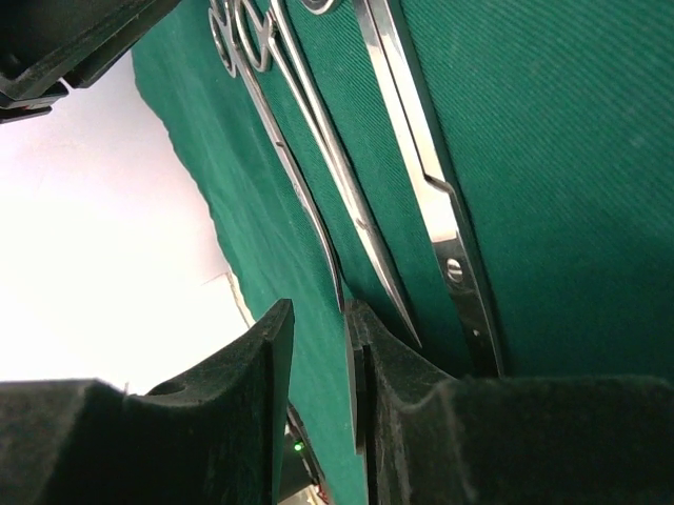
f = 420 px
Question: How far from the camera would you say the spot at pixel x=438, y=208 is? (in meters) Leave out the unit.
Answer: 0.081

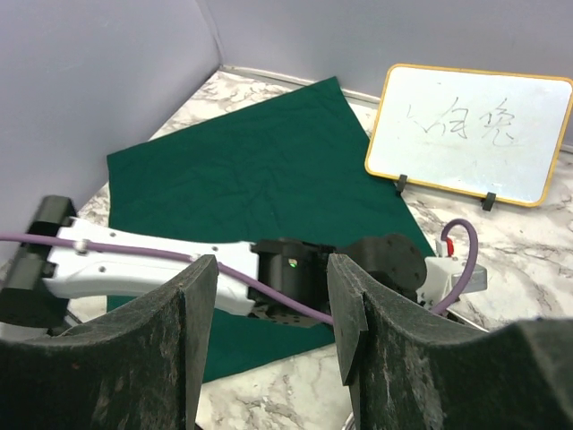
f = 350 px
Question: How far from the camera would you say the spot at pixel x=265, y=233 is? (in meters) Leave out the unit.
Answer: 0.675

